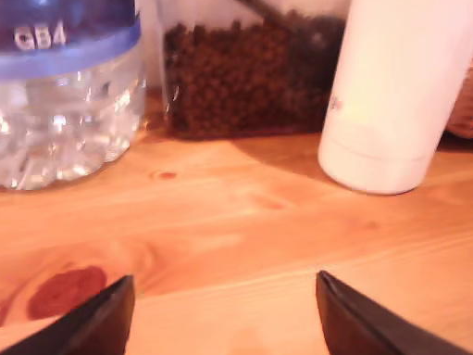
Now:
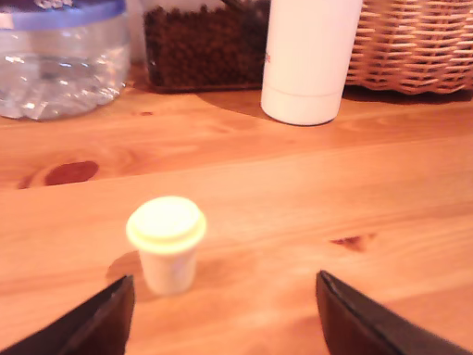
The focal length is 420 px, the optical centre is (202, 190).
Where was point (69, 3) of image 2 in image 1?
[62, 40]
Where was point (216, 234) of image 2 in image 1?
out of view
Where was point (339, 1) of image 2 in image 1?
[458, 39]
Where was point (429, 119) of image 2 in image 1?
out of view
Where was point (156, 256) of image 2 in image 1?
out of view
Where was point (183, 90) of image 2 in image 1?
[214, 136]
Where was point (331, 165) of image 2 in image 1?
[439, 271]
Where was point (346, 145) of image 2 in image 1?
[449, 230]
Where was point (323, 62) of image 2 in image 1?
[421, 118]
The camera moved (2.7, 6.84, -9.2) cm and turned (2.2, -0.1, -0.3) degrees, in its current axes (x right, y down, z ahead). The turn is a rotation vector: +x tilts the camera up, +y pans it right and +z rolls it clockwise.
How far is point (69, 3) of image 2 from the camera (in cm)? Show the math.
In image 1: (62, 40)
Lens distortion: small
Corrected for the turn = (62, 40) rotated by (-2.2, 0.1, 0.3) degrees = (65, 57)
Parallax in y = 57 − 3 = 54 px
Pixels from centre = 57 − 190 = -133 px
Depth = (focal length × move down − pixels from centre × move ahead) ÷ parallax = (420 × 6.84 − (-133) × (-9.2)) ÷ 54 = (2872.8 − 1223.6) ÷ 54 = 1649.2 ÷ 54 = 30.5 cm
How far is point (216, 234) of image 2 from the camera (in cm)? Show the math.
In image 1: out of view, so can't triangulate
Depth ≈ 24.4 cm
